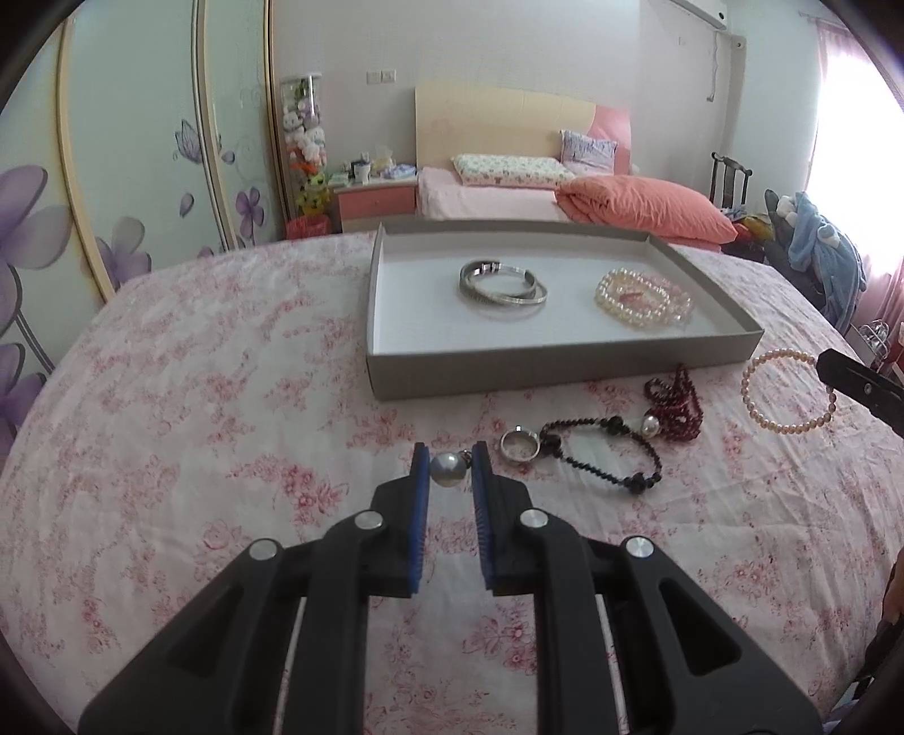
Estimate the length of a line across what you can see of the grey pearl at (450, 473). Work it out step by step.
Actual size ≈ 1.3 cm
Edges: (449, 451), (452, 486)
Size in the image = √((452 - 449)² + (486 - 451)²) = 35 px
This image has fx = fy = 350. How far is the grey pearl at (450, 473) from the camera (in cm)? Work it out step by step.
Depth = focal length · actual size / size in the image = 350 · 1.3 / 35 = 13.0 cm
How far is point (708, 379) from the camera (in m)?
0.216
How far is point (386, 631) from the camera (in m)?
0.108
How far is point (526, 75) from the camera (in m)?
1.567
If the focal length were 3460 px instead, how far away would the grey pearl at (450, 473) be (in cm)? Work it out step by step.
Depth = focal length · actual size / size in the image = 3460 · 1.3 / 35 = 128.5 cm
